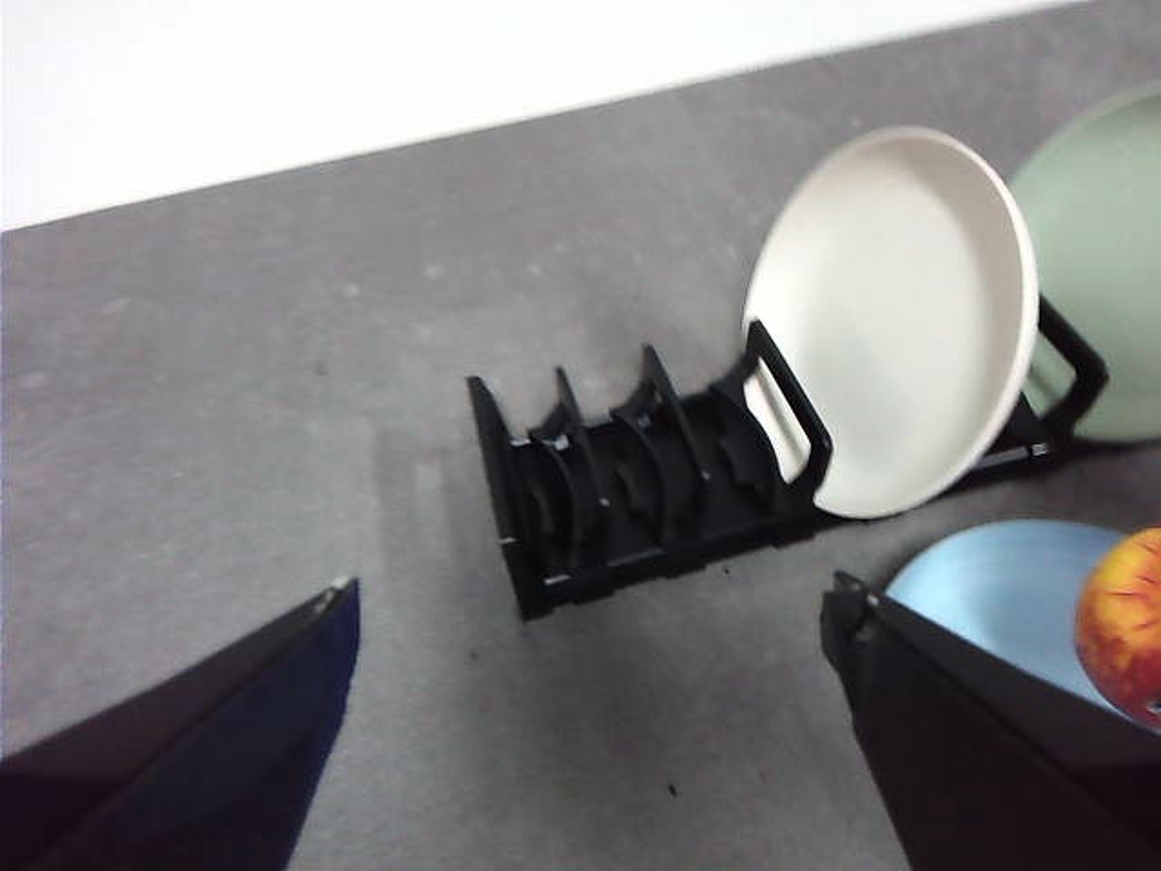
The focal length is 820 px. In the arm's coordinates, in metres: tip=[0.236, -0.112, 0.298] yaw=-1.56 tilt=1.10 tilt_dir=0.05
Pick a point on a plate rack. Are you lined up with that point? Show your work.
Plate rack: pixel (635, 479)
Where the gripper would land if lowered vertically: below the picture
Offset right in the picture ≈ 0.005 m
Offset up in the picture ≈ 0.245 m
Picture right, in the arm's axes = (cos(yaw), sin(yaw)) = (cos(-1.56), sin(-1.56)) = (0.011, -1.000)
Picture up, in the arm's axes = (-sin(yaw), cos(yaw)) = (1.000, 0.011)
Move = offset right × picture right + offset up × picture up = 0.005 × (0.011, -1.000) + 0.245 × (1.000, 0.011) = (0.245, -0.002) m
New position = tip + move = (0.236, -0.112) + (0.245, -0.002) = (0.481, -0.114) m
Distance to move = √(0.245² + (-0.002)²) = 0.245 m
Lined up (within 0.02 m)? 0.245 ≥ 0.02, so no
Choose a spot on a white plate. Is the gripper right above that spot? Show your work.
White plate: pixel (889, 347)
Where the gripper would land if lowered vertically: below the picture
Offset right in the picture ≈ 0.145 m
Offset up in the picture ≈ 0.266 m
Picture right, in the arm's axes = (cos(yaw), sin(yaw)) = (cos(-1.56), sin(-1.56)) = (0.011, -1.000)
Picture up, in the arm's axes = (-sin(yaw), cos(yaw)) = (1.000, 0.011)
Move = offset right × picture right + offset up × picture up = 0.145 × (0.011, -1.000) + 0.266 × (1.000, 0.011) = (0.268, -0.142) m
New position = tip + move = (0.236, -0.112) + (0.268, -0.142) = (0.504, -0.254) m
Distance to move = √(0.268² + (-0.142)²) = 0.303 m
Lined up (within 0.02 m)? 0.303 ≥ 0.02, so no
